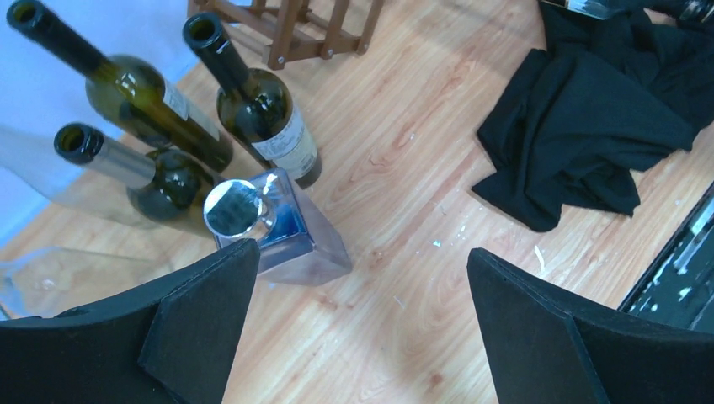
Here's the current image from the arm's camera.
How far is the wine bottle @ x=167, y=180 from me, looking through this camera? Say it as you would aloud. thirty-two centimetres
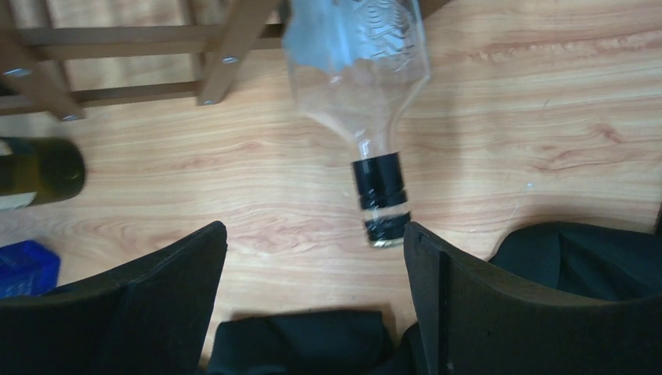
How far is the bottle @ x=42, y=167 from me, looking through this camera? Say it as you would aloud. thirty-four centimetres
